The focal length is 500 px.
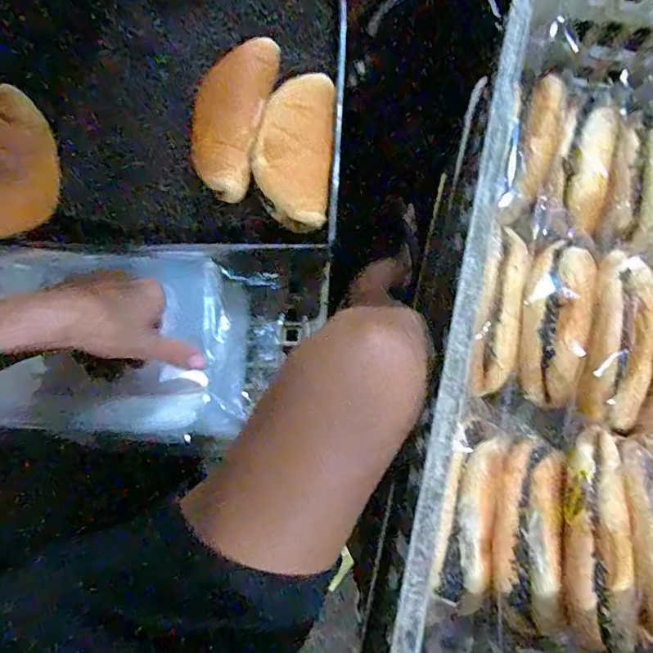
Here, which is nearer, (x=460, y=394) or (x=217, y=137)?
(x=460, y=394)

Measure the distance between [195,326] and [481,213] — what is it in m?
0.28

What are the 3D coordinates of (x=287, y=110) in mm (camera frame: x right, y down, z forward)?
(-37, -203, 474)

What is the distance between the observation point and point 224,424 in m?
0.47

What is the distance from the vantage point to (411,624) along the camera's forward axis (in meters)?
0.29

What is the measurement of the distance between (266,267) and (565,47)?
0.34m

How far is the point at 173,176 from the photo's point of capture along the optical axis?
48.8 cm

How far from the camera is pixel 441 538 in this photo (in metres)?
0.36

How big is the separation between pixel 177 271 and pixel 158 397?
0.385ft

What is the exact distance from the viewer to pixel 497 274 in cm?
40.6

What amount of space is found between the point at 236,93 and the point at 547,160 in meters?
0.28

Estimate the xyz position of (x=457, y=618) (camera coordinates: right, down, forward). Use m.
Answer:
(0.103, 0.230, 0.397)

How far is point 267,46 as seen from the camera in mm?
471

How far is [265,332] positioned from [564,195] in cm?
30.7

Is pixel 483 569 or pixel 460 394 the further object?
pixel 483 569

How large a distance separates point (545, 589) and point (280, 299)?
0.33m

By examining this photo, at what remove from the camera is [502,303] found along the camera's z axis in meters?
0.41

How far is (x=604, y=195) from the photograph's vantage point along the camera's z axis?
45.2 cm

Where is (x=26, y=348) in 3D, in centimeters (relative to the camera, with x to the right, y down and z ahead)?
(-19.9, 1.4, 33.5)

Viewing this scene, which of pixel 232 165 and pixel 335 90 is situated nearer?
pixel 232 165

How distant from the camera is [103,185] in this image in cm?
48.1

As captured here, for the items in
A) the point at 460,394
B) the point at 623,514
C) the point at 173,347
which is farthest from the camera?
the point at 173,347

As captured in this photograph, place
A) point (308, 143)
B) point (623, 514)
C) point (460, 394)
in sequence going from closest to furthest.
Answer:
point (460, 394)
point (623, 514)
point (308, 143)
